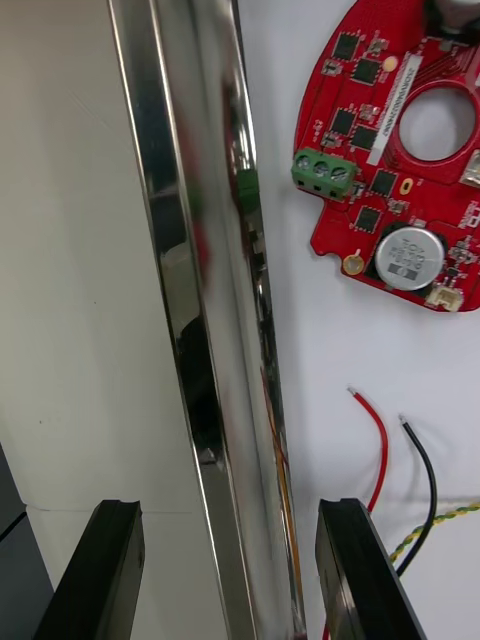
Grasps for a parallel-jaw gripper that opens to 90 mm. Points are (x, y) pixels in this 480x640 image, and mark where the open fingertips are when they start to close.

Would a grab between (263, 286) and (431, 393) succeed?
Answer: No

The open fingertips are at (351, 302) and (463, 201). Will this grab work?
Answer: Yes

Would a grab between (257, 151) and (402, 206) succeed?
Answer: No

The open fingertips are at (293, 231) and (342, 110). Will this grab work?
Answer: Yes

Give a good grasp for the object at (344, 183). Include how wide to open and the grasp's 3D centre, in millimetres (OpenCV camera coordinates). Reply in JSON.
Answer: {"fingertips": [[304, 232], [350, 117]], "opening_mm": 33, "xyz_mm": [27, -40, 112]}

